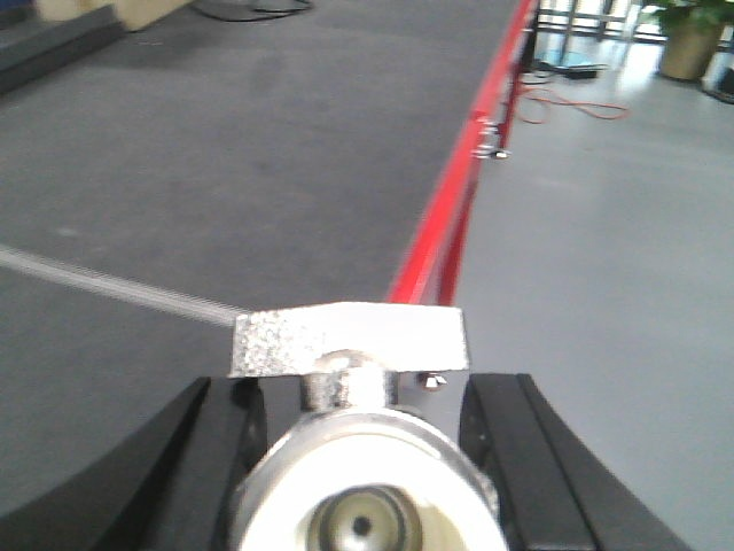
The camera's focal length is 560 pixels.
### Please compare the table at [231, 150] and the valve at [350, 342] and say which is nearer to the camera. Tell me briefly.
It's the valve.

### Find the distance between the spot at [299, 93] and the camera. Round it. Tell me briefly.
About 1.1 m.

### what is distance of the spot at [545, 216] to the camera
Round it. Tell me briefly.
2.2 m, roughly.

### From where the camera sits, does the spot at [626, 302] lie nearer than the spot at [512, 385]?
No

